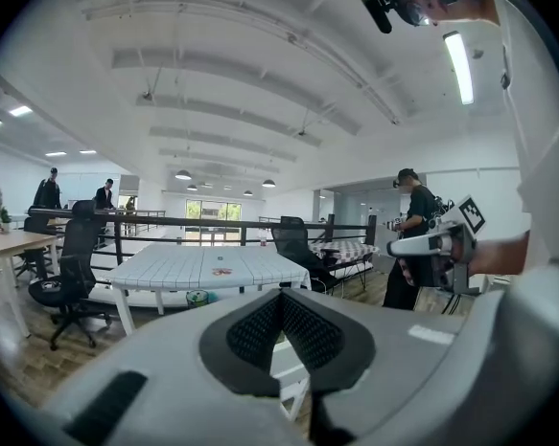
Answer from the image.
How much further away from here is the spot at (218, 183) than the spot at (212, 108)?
3.52 m
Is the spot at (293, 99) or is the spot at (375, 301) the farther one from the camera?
the spot at (293, 99)
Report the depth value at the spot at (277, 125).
3.78 m
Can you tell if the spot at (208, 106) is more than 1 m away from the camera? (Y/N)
Y
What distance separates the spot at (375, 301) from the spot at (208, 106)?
5.34 m
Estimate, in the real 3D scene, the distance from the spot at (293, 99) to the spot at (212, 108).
2.11 m
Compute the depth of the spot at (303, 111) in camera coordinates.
3.09 m
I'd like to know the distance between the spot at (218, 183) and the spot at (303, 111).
4.96 m
